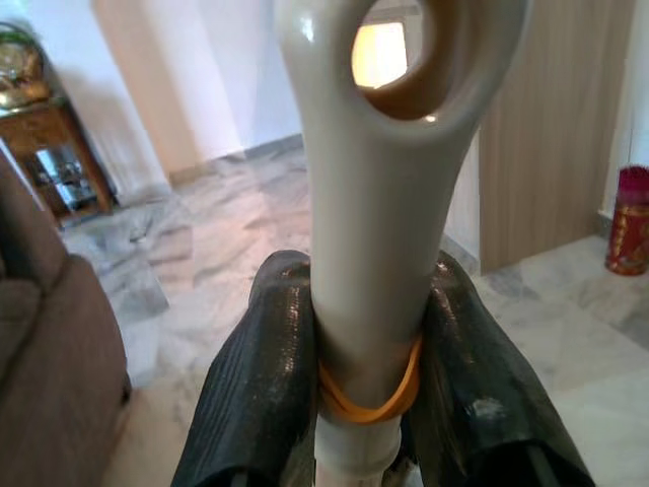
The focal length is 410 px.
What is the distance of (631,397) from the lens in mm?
869

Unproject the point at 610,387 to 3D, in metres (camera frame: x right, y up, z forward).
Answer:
(0.611, -0.315, 0.894)

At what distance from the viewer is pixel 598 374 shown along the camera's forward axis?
3.018ft

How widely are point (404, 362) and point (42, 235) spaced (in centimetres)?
103.9

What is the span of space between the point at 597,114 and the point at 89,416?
4.746ft

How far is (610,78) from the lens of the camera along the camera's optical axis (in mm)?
1080

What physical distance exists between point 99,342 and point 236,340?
3.423ft

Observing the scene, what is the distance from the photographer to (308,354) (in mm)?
63

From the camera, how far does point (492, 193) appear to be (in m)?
1.158

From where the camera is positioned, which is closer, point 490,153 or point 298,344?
point 298,344

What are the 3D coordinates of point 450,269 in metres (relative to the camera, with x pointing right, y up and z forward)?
(0.023, -0.005, 0.078)

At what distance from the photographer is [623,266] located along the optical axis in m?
1.150

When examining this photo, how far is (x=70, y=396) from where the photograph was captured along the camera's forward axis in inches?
31.95

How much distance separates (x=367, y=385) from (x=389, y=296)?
2.0cm

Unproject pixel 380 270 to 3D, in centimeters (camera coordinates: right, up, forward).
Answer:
(0.7, -0.4, 6.0)

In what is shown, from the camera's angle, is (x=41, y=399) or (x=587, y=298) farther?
(x=587, y=298)

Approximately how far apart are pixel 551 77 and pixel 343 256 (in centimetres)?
119.1

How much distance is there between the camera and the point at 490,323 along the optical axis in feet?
0.223

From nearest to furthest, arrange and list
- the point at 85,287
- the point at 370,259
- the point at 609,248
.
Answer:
the point at 370,259
the point at 85,287
the point at 609,248

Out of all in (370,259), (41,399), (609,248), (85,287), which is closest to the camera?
(370,259)

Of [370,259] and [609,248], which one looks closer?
[370,259]

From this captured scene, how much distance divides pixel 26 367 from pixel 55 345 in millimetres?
57

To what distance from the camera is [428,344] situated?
6.8 centimetres
